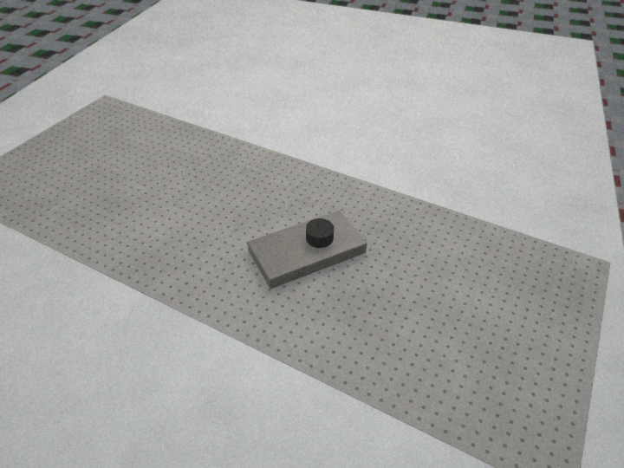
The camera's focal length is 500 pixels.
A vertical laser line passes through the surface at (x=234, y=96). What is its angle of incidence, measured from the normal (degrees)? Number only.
0
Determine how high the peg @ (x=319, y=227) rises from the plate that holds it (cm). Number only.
1.2
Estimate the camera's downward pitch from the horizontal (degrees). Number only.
44
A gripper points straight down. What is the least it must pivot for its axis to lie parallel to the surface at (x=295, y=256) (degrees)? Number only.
90
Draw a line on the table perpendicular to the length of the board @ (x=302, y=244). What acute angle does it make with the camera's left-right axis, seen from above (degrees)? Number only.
62
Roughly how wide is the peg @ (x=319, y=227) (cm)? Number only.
2.4
